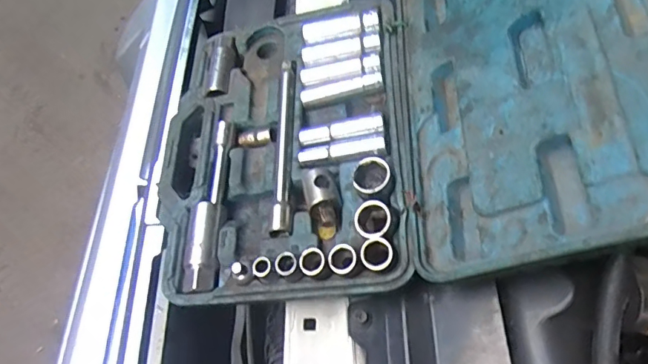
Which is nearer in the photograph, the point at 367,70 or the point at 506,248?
the point at 506,248

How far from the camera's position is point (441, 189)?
11.62 inches

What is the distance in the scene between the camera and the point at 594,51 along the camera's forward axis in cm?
24.3

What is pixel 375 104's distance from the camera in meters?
0.357

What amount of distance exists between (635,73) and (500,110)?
69mm

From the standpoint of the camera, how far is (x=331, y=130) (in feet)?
1.116

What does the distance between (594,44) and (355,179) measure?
0.153 metres

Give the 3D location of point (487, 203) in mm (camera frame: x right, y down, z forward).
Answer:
(90, 12, 262)

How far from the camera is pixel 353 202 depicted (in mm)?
316

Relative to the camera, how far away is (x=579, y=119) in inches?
9.34

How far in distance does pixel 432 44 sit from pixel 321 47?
92mm

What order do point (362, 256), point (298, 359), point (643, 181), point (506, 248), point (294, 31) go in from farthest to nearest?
1. point (294, 31)
2. point (298, 359)
3. point (362, 256)
4. point (506, 248)
5. point (643, 181)

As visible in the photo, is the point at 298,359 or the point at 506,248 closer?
the point at 506,248

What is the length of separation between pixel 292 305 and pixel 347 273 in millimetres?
60

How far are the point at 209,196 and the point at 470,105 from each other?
195 mm

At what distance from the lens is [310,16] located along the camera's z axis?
0.405 metres

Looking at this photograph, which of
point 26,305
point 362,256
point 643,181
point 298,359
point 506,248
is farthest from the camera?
point 26,305

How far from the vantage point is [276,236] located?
0.324 meters

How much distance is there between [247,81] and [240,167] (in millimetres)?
82

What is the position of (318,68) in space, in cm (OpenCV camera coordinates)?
(-0.5, -9.1, 37.5)

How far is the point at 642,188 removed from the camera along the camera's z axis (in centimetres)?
20.9

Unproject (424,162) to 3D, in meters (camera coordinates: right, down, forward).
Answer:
(0.066, -0.013, 0.309)

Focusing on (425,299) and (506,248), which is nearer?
(506,248)
